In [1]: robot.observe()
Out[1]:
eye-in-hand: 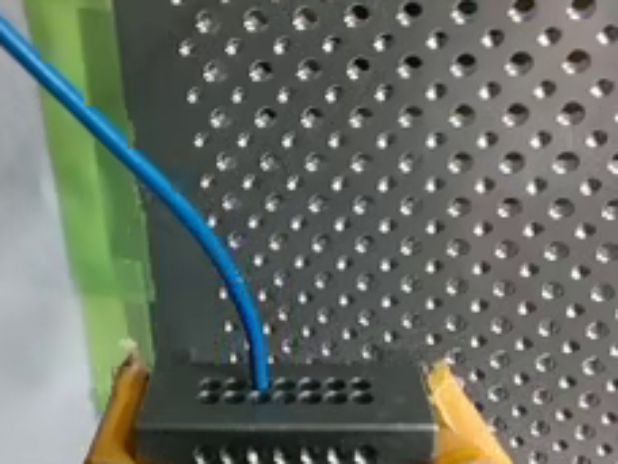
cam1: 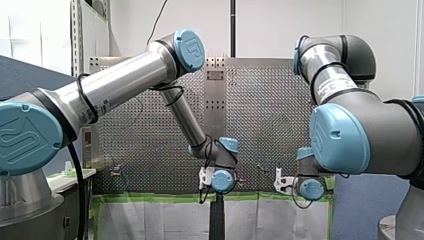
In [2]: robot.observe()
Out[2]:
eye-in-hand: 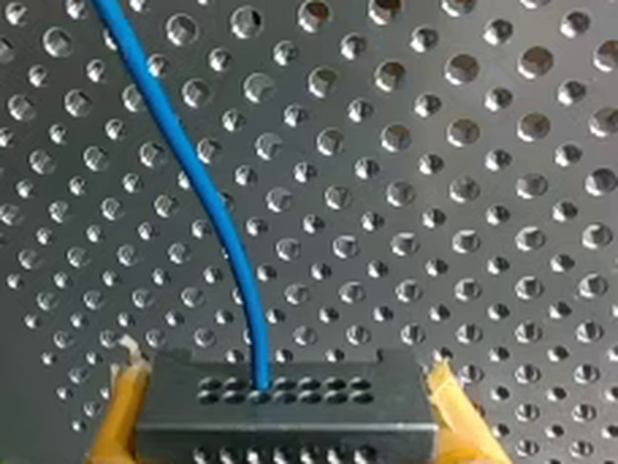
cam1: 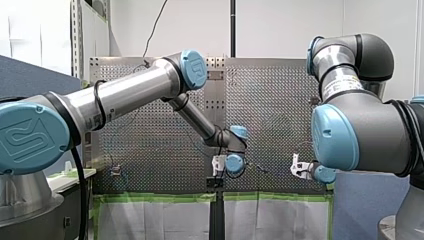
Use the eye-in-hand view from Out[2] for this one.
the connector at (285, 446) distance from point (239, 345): 19.8 centimetres
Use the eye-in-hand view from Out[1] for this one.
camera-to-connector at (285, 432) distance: 11.8 centimetres
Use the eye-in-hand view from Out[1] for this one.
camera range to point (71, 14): 34.2 centimetres
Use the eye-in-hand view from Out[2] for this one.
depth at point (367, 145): 26.0 centimetres
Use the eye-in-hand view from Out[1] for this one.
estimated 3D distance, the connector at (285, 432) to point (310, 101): 23.7 centimetres
